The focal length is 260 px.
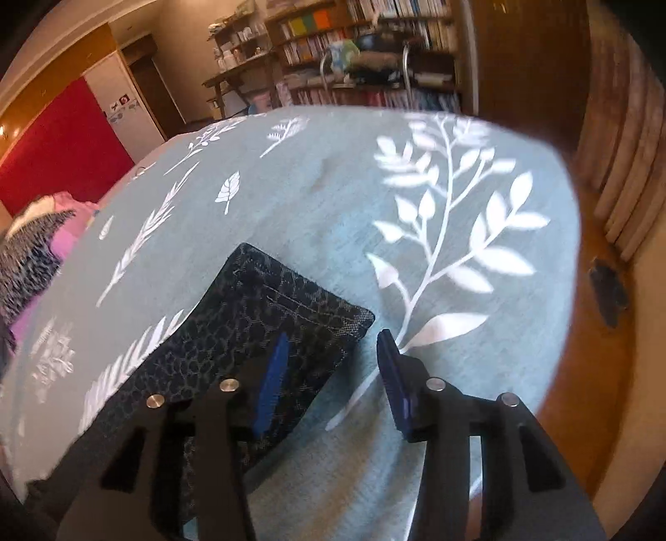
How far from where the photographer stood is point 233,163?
39.5cm

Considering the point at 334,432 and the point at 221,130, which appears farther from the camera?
the point at 221,130

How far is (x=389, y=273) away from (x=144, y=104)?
4.266 meters

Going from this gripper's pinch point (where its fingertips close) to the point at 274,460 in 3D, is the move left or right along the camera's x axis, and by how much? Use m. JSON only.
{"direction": "left", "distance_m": 0.033}

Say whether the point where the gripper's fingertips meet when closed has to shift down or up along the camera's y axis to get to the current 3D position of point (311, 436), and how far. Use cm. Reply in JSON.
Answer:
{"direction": "down", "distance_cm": 5.4}

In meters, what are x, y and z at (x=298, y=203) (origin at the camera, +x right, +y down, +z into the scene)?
(-0.032, -0.070, 0.251)

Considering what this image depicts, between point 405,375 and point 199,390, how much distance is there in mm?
137

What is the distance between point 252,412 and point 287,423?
6.6 centimetres

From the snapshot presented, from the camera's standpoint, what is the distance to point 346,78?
1.085 m

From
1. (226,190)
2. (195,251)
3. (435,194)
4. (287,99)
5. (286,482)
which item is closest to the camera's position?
(286,482)

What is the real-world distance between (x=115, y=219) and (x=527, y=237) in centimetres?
73.8

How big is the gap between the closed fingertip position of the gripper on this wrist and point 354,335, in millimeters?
14

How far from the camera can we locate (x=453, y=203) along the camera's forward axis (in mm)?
185

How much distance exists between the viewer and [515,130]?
1.222 meters

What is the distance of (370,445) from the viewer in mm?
112

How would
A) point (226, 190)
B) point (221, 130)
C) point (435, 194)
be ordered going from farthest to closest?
point (221, 130), point (226, 190), point (435, 194)

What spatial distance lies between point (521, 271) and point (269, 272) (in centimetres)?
17.3

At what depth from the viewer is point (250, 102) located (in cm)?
268.9

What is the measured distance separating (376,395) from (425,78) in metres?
1.860

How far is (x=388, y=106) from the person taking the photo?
156.4 cm

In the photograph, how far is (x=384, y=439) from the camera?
4.45 inches

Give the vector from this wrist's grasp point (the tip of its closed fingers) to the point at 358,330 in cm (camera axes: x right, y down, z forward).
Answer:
(1.4, -0.5, 0.8)

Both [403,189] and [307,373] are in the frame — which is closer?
[307,373]

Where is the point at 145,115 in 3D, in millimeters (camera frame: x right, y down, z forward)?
(-2662, -2259, 2423)

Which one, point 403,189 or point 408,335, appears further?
point 403,189

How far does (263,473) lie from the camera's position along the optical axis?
113mm

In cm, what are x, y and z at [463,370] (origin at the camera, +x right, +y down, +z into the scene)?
(7.3, 5.3, 11.9)
